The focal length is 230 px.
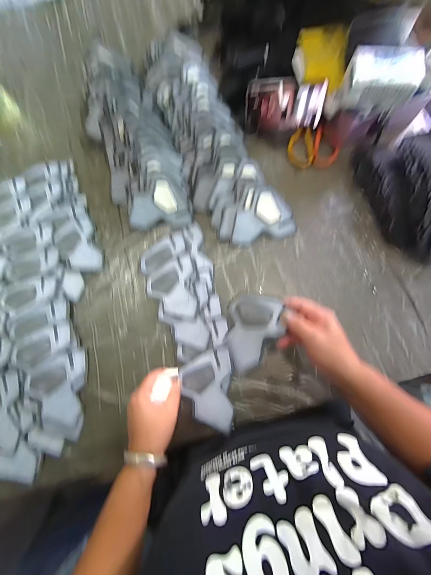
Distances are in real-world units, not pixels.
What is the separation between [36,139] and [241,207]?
53.6cm

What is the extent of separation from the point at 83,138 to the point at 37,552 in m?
1.11

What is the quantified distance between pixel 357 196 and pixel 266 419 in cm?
45.5

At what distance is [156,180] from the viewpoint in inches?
17.40

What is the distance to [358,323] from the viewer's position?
41.5 centimetres

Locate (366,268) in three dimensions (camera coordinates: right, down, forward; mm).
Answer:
(283, -35, 434)

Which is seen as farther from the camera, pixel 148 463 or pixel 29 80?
pixel 29 80

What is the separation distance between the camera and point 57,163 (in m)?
0.53

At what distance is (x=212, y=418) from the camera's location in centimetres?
37.9

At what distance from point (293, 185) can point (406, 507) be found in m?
0.49

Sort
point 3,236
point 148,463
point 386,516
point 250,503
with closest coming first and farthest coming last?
point 386,516
point 250,503
point 148,463
point 3,236

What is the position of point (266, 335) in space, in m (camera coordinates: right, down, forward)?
(0.081, 0.076, 0.365)

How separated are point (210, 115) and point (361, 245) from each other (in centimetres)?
39.7

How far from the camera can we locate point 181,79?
46.8 centimetres

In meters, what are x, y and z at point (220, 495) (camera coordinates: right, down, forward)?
(0.005, 0.204, 0.228)

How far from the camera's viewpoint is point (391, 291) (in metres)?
0.42

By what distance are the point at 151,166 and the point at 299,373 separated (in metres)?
0.46

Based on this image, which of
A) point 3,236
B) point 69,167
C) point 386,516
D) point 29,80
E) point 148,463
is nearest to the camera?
point 386,516

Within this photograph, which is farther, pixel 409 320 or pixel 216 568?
pixel 409 320

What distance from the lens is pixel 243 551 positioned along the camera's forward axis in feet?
0.62

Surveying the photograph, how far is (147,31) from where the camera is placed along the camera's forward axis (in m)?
0.61

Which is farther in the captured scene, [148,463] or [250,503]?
[148,463]

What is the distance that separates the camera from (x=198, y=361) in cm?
40.4
